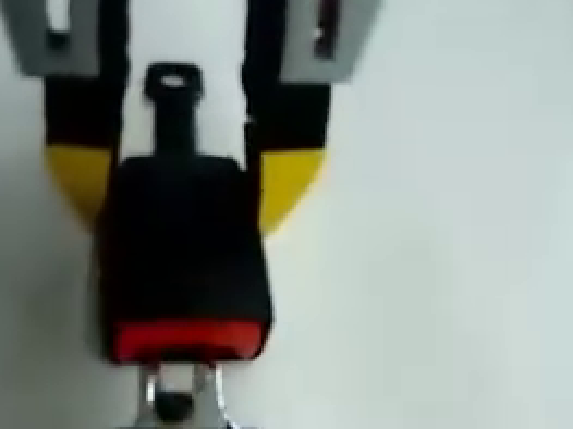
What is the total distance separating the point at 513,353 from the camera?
180 mm

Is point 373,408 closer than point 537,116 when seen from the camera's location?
Yes

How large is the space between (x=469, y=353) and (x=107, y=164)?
153 mm

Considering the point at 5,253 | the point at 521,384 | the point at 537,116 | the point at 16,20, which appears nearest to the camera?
the point at 16,20

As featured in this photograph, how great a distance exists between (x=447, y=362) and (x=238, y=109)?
0.147 m

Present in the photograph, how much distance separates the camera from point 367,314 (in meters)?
0.172

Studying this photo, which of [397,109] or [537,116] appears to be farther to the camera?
[537,116]

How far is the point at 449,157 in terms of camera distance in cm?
24.3

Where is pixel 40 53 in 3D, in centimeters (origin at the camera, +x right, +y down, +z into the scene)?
(-5.9, -4.4, 10.1)

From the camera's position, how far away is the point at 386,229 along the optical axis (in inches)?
7.84

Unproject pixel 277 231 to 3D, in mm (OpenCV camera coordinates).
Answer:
(-3, 7, 184)

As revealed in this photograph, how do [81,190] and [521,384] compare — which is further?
[521,384]

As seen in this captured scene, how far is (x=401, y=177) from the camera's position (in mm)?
222

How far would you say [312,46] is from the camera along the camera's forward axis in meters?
0.118

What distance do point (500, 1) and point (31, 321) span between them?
1.847ft

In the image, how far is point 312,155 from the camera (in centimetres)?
14.2

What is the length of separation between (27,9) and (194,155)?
3.24 inches

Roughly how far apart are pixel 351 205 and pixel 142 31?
0.521 ft

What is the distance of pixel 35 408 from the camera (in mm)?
121

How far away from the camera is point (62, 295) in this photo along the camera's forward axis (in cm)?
14.6

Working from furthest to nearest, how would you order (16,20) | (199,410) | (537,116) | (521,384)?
(537,116) > (521,384) > (199,410) > (16,20)

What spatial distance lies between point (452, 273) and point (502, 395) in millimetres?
57

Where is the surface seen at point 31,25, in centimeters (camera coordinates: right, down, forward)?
(-5.8, -5.0, 9.5)
